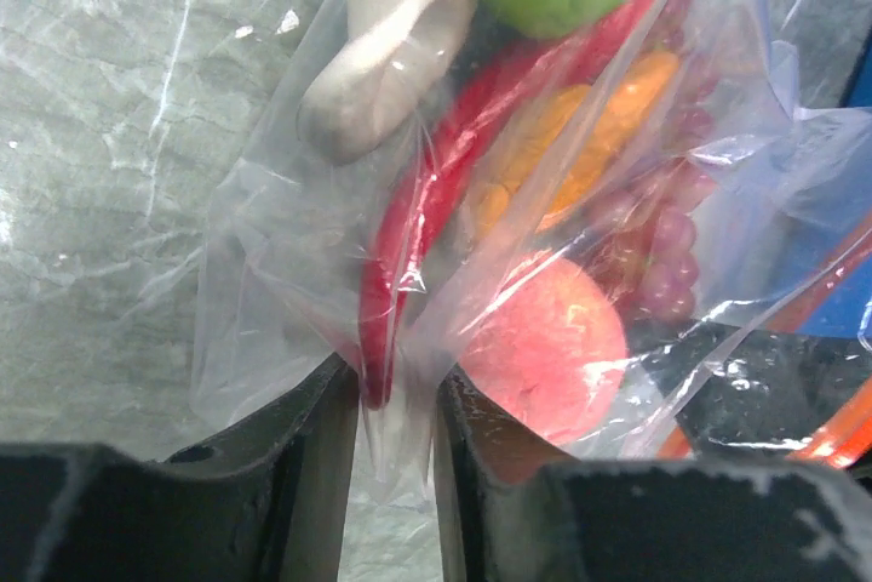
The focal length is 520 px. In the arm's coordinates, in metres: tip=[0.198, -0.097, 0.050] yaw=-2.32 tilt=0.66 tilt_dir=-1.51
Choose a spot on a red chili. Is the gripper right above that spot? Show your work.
Red chili: pixel (517, 75)
Going straight down, the gripper lands at: (393, 355)
Offset right in the image ≈ 0.047 m
Offset up in the image ≈ 0.073 m
Image right, in the arm's axes = (cos(yaw), sin(yaw)) = (cos(-2.32), sin(-2.32)) = (-0.681, -0.732)
Image up, in the arm's axes = (-sin(yaw), cos(yaw)) = (0.732, -0.681)
Move = offset right * image right + offset up * image up = 0.047 * (-0.681, -0.732) + 0.073 * (0.732, -0.681) = (0.021, -0.084) m
Goal = tip + move = (0.198, -0.097) + (0.021, -0.084) = (0.219, -0.181) m
Distance to move = sqrt(0.021^2 + (-0.084)^2) = 0.087 m
Lined up (within 0.02 m)? 0.087 >= 0.02, so no
